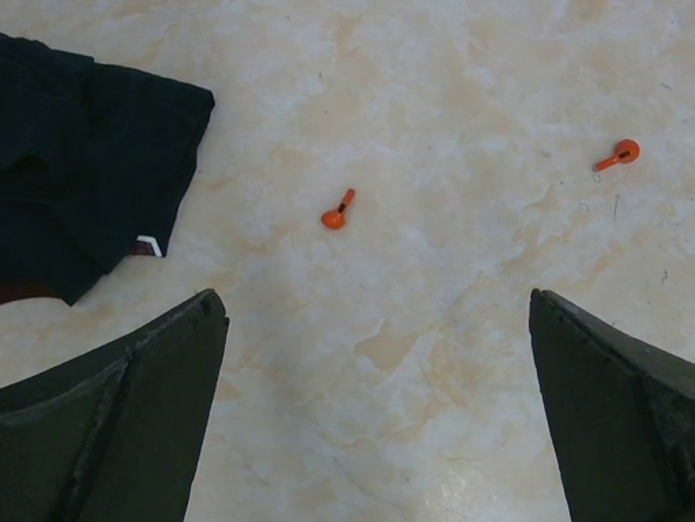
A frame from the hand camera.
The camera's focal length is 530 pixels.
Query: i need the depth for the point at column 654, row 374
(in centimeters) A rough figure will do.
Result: 9 cm
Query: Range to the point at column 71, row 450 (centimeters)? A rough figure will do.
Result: 8 cm
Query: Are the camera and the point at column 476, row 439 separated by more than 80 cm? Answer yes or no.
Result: no
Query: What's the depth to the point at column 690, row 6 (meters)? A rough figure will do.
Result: 0.38 m
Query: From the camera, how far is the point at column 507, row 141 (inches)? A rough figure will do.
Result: 15 in
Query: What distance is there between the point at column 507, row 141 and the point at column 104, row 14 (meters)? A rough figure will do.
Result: 0.34 m
